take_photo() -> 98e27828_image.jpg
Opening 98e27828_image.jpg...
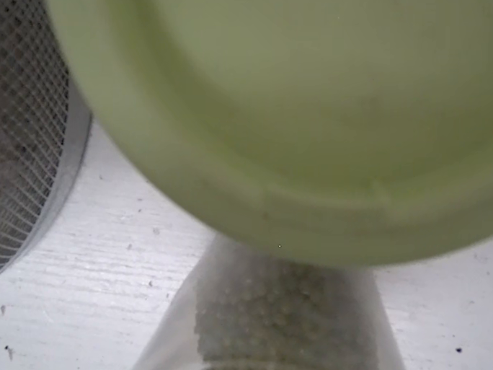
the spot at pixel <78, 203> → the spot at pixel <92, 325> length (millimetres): 47
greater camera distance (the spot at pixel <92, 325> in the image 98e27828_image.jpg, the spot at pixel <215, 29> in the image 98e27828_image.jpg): spot at pixel <92, 325> in the image 98e27828_image.jpg
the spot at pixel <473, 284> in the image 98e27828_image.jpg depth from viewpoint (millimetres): 172
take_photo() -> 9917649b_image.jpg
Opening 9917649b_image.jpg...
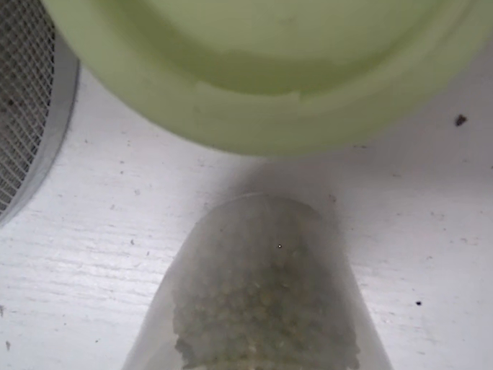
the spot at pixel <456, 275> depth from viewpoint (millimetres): 187
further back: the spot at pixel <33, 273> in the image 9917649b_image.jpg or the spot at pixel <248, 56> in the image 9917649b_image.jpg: spot at pixel <33, 273> in the image 9917649b_image.jpg
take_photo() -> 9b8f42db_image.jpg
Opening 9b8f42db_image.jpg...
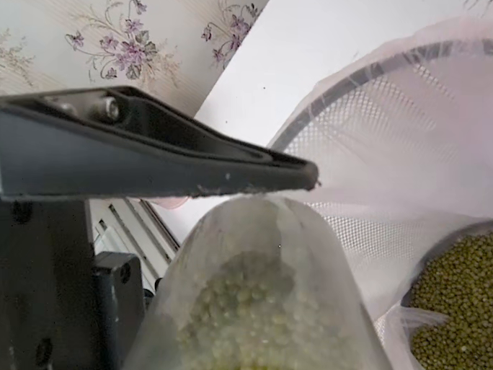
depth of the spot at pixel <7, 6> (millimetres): 578
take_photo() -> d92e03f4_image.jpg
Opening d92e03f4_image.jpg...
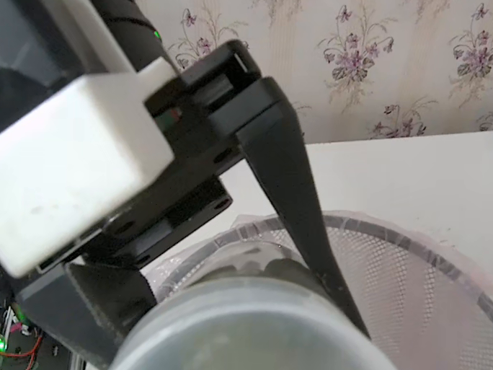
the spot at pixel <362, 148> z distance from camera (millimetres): 814
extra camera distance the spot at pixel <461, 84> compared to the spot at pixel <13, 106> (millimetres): 752
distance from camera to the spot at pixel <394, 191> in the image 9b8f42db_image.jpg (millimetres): 345
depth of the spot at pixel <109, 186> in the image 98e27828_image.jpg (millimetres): 184
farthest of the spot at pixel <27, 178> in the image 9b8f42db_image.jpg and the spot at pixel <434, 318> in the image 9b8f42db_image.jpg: spot at pixel <434, 318> in the image 9b8f42db_image.jpg
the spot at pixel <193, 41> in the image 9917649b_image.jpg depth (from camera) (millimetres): 83
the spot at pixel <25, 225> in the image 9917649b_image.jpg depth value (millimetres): 209
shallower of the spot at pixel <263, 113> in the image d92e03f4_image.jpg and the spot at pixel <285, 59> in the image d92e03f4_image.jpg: spot at pixel <263, 113> in the image d92e03f4_image.jpg
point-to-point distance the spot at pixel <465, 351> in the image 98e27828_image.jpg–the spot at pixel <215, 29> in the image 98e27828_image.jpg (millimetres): 160
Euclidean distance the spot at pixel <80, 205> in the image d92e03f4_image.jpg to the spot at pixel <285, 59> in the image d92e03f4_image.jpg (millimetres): 711
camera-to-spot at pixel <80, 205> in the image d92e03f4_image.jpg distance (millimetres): 84
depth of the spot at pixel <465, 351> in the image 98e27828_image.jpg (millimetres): 177
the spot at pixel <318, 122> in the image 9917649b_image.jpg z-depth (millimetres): 78
